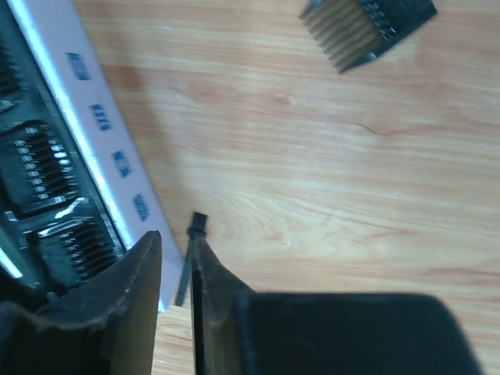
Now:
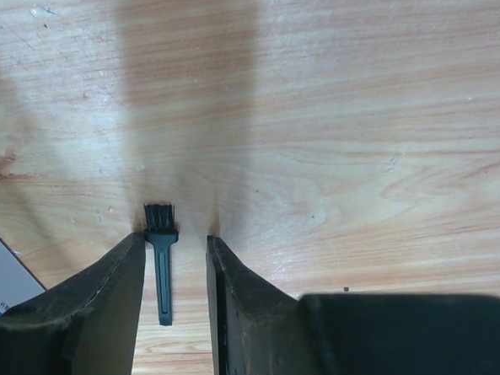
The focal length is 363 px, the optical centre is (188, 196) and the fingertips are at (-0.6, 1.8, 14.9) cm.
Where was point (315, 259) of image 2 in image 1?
[281, 275]
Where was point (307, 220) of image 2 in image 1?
[280, 244]
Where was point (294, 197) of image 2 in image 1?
[275, 228]
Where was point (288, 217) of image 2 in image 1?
[270, 240]
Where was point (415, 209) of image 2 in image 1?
[340, 253]
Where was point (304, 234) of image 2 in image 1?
[277, 254]
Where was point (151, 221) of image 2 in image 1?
[195, 223]
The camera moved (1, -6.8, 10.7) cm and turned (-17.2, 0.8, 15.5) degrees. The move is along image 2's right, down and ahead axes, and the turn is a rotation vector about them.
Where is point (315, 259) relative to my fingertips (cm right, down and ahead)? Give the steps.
In image 1: (281, 275)
Lens distortion: small
With the camera's turn undone = (281, 275) rotated by (17.2, -0.8, -15.5) degrees = (278, 139)
Parallax in y = 139 - 259 = -120 px
Pixels from centre = 139 - 196 = -57 px
Depth = (focal length × move down - pixels from centre × move ahead) / parallax = (363 × (-6.8) - (-57) × 10.7) / (-120) = (-2468.4 - (-609.9)) / (-120) = -1858.5 / (-120) = 15.5 cm
Right of the camera = (x - centre x) × depth / focal length = (315 - 188) × 15.5 / 363 = 5.4 cm
Down from the camera = (y - centre y) × depth / focal length = (259 - 196) × 15.5 / 363 = 2.7 cm
From the fingertips = (right, down, depth) - fingertips = (5.4, 2.7, 15.5) - (-0.6, 1.8, 14.9) = (6.0, 0.9, 0.6) cm
Would the fingertips close on that exact spot? no
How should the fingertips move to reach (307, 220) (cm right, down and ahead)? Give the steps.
In image 1: (280, 244)
Lens distortion: small
With the camera's turn undone = (280, 244) rotated by (17.2, -0.8, -15.5) degrees = (271, 109)
Parallax in y = 109 - 220 = -111 px
Pixels from centre = 109 - 196 = -87 px
Depth = (focal length × move down - pixels from centre × move ahead) / parallax = (363 × (-6.8) - (-87) × 10.7) / (-111) = (-2468.4 - (-930.9)) / (-111) = -1537.5 / (-111) = 13.9 cm
Right of the camera = (x - centre x) × depth / focal length = (307 - 188) × 13.9 / 363 = 4.6 cm
Down from the camera = (y - centre y) × depth / focal length = (220 - 196) × 13.9 / 363 = 0.9 cm
From the fingertips = (right, down, depth) - fingertips = (4.6, 0.9, 13.9) - (-0.6, 1.8, 14.9) = (5.2, -0.9, -1.0) cm
Would the fingertips close on that exact spot? no
